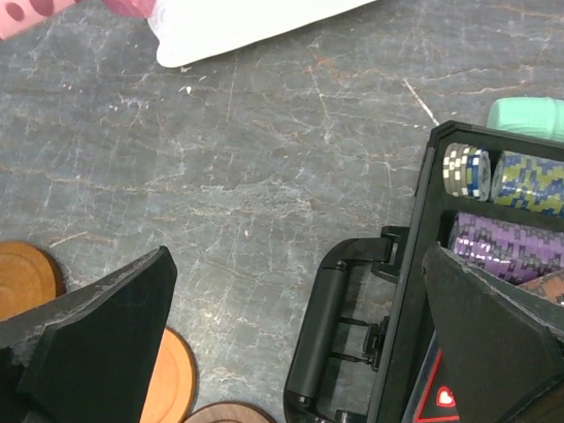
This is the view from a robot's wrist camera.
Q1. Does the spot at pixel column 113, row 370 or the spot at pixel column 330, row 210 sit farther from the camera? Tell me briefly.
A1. Probably the spot at pixel column 330, row 210.

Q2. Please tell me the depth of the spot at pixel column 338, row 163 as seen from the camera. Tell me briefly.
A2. Depth: 37.5 centimetres.

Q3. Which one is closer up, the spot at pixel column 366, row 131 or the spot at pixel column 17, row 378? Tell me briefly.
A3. Looks like the spot at pixel column 17, row 378.

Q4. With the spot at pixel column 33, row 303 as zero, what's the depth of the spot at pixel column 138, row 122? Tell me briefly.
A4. It's 6.1 centimetres deeper.

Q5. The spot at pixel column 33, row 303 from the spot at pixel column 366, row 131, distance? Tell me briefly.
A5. ~30.5 centimetres

